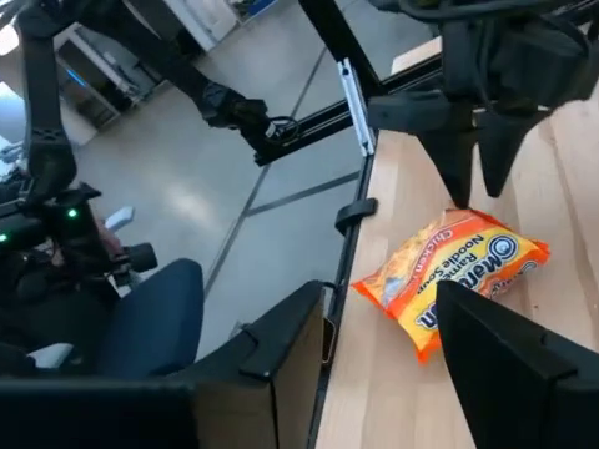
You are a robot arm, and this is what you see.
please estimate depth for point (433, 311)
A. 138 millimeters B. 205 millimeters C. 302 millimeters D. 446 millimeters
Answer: C
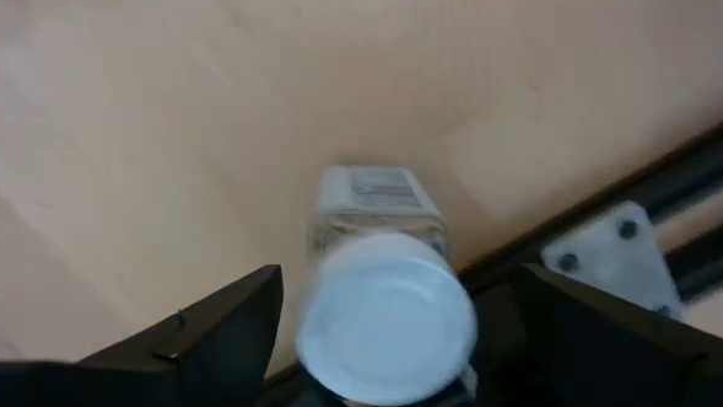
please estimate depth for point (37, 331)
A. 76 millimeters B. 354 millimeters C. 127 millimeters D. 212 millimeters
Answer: D
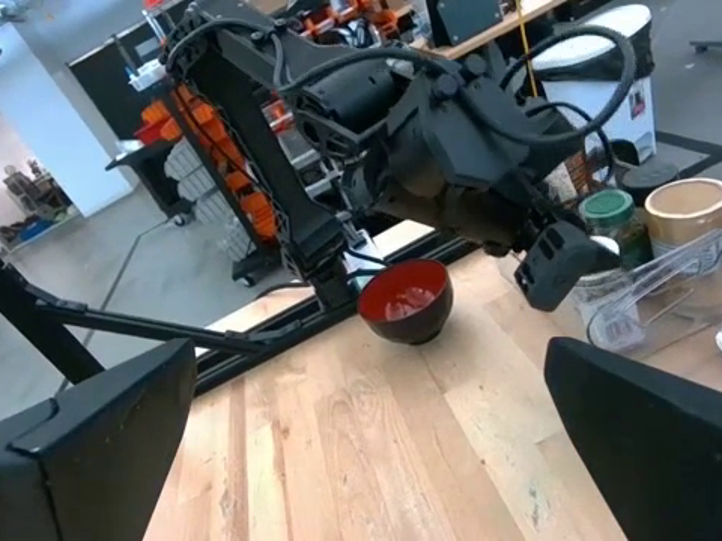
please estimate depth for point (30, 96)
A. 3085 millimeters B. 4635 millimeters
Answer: B
